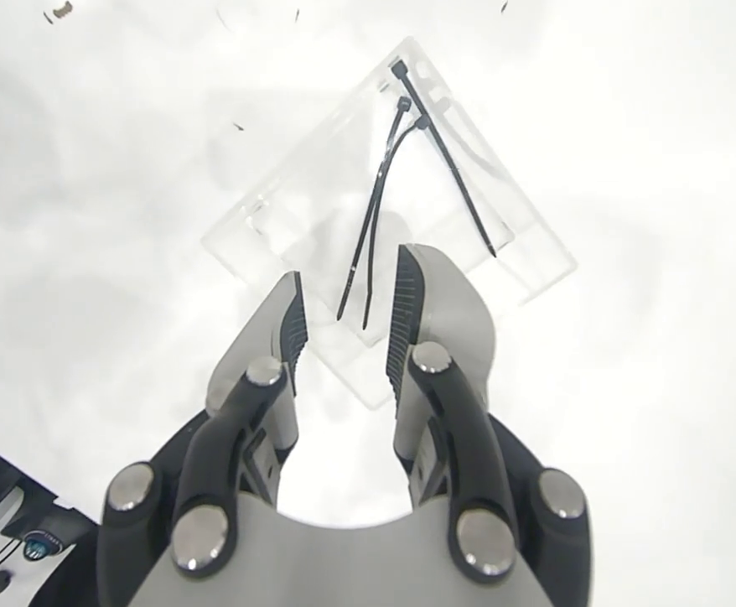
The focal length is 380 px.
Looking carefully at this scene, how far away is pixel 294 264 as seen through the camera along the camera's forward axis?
0.173 meters

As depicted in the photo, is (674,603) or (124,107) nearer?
(124,107)

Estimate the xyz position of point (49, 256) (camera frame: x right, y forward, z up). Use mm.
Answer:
(-153, 167, 23)

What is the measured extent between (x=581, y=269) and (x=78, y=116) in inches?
9.11

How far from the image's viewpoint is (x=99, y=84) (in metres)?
0.139

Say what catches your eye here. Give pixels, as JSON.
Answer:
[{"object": "clear tray", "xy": [287, 211]}]

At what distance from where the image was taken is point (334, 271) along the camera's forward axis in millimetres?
175

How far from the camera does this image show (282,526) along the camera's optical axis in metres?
0.065

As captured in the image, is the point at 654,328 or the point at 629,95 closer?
the point at 629,95

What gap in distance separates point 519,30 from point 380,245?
0.099m

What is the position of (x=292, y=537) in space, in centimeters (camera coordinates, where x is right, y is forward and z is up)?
(-1.3, 6.4, -3.8)

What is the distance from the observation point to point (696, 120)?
0.153 m

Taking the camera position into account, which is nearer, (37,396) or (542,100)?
(542,100)

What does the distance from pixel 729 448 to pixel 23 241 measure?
372 millimetres

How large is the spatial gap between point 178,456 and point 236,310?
0.111m

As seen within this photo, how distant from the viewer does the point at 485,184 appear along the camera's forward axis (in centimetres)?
16.1

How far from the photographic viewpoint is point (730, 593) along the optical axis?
0.260 metres

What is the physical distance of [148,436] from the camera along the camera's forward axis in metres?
0.211
